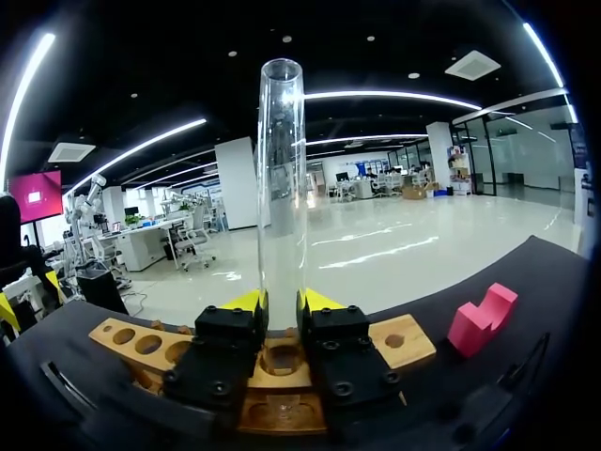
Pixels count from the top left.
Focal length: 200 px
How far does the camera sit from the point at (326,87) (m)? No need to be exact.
The point at (326,87) has a depth from the camera of 2.9 meters.
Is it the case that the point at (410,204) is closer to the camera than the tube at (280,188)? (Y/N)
N
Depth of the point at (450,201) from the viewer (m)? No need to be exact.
The point at (450,201) appears at a camera distance of 4.0 meters.
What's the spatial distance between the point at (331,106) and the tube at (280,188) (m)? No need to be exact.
The real-world distance between the point at (331,106) and the tube at (280,188) is approximately 4.6 meters.
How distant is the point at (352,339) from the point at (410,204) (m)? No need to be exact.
The straight-line distance between the point at (410,204) and the point at (352,339) is 5.6 meters.
